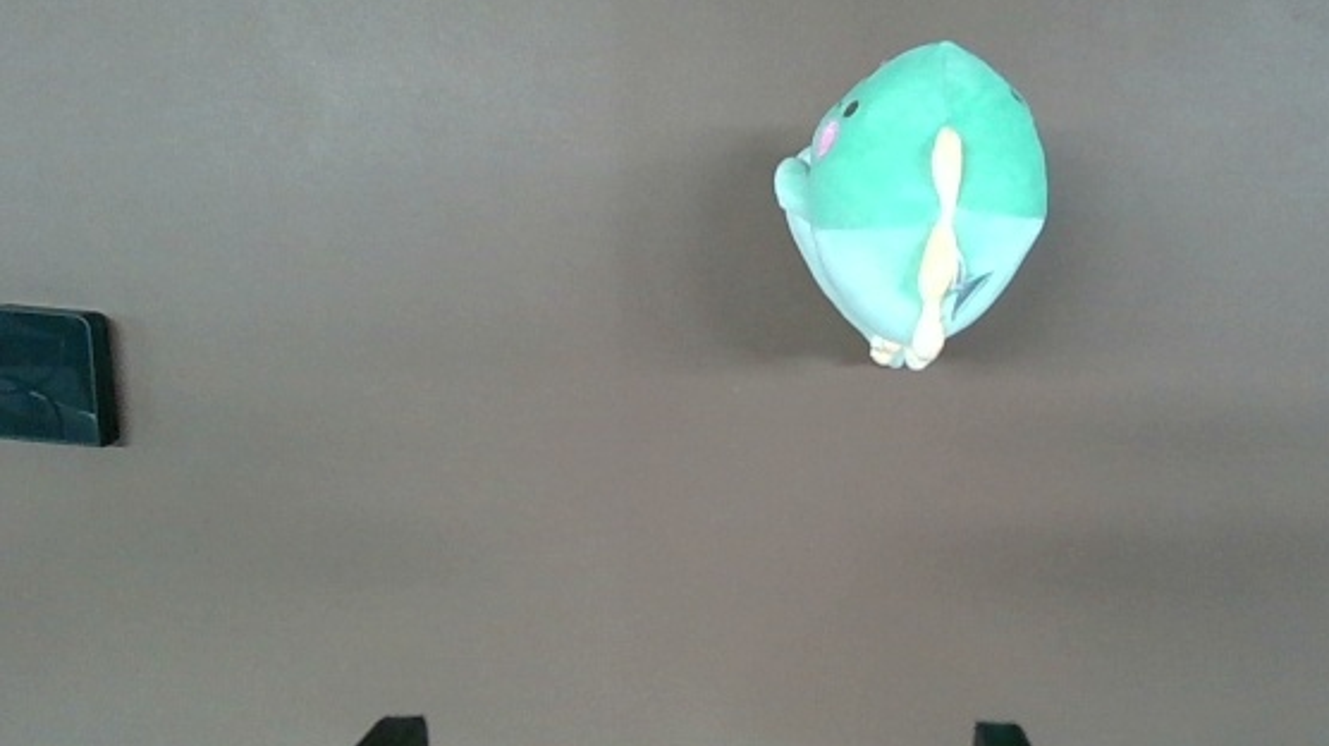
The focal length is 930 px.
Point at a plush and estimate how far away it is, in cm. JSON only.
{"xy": [911, 199], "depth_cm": 37.0}
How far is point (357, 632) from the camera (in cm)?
61.4
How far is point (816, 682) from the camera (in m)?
0.611
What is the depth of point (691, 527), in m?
0.590
